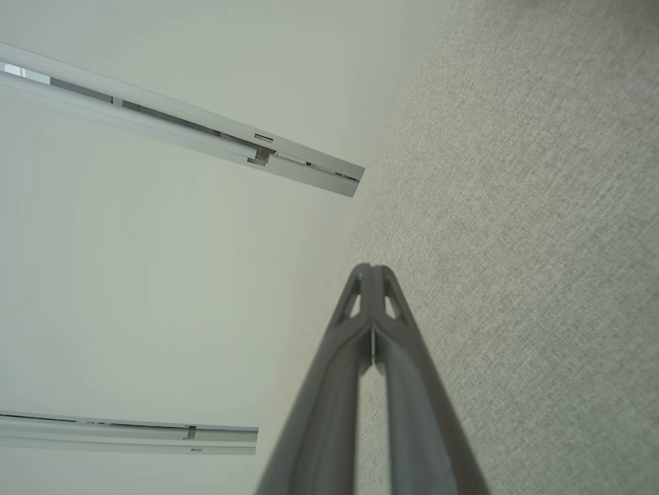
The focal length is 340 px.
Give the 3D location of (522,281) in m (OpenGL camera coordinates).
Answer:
(0.097, -0.017, -0.163)

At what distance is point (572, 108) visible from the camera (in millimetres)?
155

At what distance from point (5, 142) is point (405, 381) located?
62.4cm

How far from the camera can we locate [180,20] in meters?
0.408

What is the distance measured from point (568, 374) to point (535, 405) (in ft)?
0.071

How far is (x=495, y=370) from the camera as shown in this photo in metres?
0.168

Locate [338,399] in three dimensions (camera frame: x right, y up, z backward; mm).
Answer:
(2, -29, -65)

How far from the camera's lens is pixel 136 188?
0.500 m

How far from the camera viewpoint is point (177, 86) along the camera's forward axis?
17.05 inches

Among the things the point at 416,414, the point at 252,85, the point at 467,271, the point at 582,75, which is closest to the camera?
the point at 416,414

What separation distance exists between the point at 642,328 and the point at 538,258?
55mm

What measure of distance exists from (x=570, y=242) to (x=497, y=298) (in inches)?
1.89

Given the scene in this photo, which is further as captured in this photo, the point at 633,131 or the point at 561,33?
the point at 561,33

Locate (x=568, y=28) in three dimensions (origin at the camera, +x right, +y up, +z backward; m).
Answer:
(0.129, 0.119, -0.168)

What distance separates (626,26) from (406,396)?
0.624 feet

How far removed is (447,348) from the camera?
0.206 metres

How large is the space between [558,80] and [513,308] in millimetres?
123

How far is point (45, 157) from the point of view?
1.565 ft

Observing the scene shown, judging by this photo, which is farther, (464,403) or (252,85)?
(252,85)

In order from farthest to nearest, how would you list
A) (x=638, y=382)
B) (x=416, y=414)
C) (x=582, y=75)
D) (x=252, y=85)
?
(x=252, y=85) → (x=582, y=75) → (x=638, y=382) → (x=416, y=414)

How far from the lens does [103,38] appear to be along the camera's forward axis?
40.4cm

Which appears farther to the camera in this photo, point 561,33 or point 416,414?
point 561,33

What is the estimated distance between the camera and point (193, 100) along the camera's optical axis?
443mm
